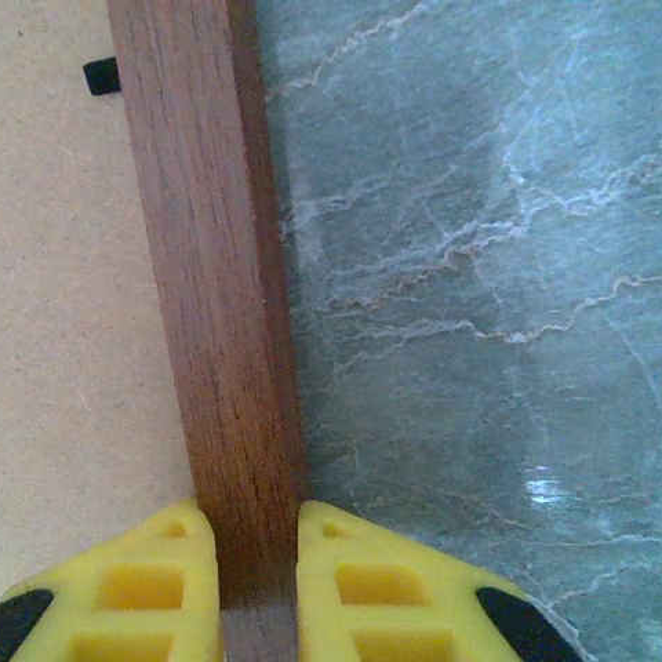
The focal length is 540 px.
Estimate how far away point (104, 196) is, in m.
0.088
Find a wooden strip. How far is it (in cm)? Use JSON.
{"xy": [188, 54], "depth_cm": 6.7}
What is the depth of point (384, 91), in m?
0.074
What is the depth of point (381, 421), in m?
0.090
